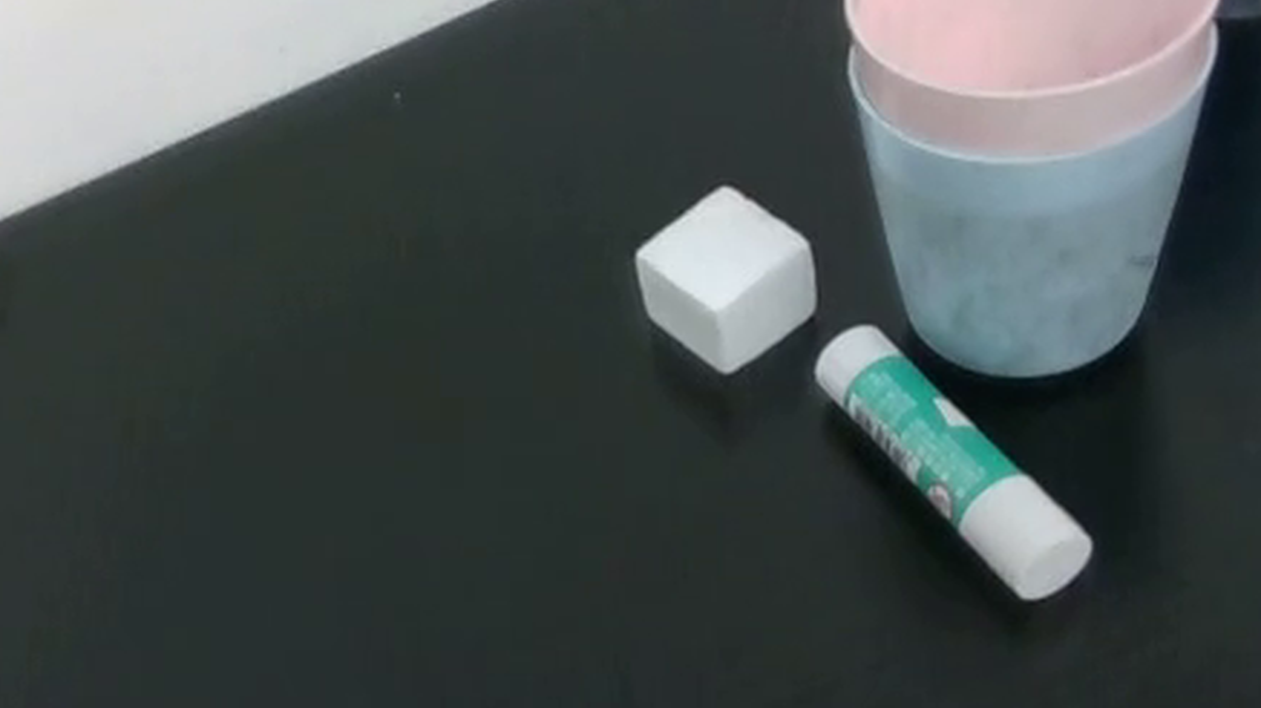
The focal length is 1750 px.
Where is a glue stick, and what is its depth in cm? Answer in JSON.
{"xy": [1000, 510], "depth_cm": 41.3}
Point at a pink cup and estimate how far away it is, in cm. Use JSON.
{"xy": [1032, 12], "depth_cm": 42.8}
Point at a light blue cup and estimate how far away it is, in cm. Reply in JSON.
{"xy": [1026, 257], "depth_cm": 41.6}
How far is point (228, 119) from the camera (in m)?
0.623
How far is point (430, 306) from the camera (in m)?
0.532
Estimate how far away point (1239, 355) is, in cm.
44.7
